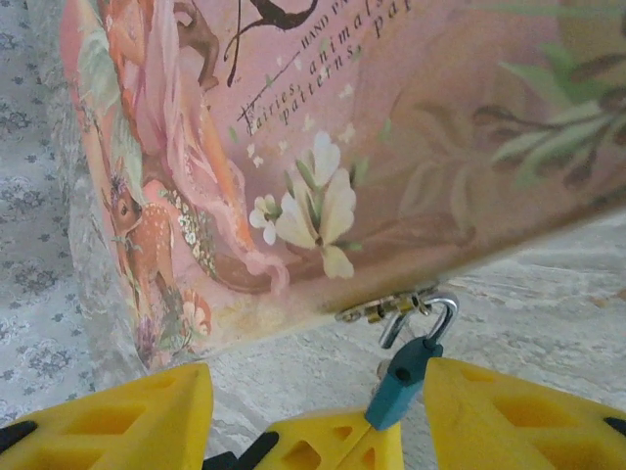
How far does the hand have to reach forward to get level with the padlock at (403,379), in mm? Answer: 16
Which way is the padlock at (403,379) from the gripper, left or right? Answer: right
